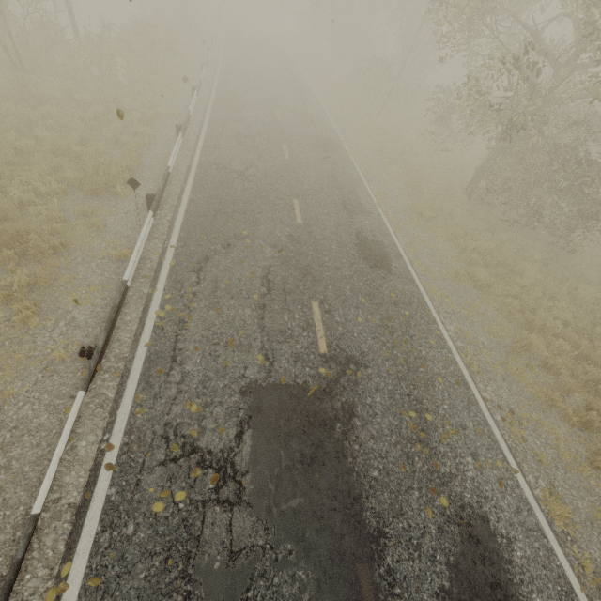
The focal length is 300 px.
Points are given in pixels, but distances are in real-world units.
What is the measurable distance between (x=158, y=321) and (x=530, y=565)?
7764mm

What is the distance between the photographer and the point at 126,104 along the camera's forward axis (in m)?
13.0

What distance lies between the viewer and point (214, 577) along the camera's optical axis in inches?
151

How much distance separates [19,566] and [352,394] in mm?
5218

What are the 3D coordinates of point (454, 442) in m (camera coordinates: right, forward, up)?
(3.04, 5.91, -2.80)

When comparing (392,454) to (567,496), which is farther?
(567,496)

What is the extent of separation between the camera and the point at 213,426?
505 cm

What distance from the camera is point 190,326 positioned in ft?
20.7

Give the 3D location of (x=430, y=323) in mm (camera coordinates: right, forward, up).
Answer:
(3550, 8203, -628)

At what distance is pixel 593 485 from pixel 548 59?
588 inches

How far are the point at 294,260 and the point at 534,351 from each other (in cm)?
686

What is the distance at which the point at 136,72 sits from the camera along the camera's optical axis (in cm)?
1545

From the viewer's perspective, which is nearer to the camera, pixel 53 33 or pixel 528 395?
pixel 528 395

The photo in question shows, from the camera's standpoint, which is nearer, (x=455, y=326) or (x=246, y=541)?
(x=246, y=541)

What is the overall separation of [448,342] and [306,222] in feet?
18.5

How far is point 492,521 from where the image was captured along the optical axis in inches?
200

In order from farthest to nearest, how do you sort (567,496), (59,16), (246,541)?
(59,16) > (567,496) > (246,541)

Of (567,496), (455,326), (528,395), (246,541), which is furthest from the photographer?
(455,326)

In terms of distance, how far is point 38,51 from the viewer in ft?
47.4

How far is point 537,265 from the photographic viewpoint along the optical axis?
12.2 m

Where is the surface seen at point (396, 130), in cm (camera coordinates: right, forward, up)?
(662, 2067, 1172)

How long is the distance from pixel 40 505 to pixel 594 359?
1289 cm

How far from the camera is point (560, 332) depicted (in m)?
9.68
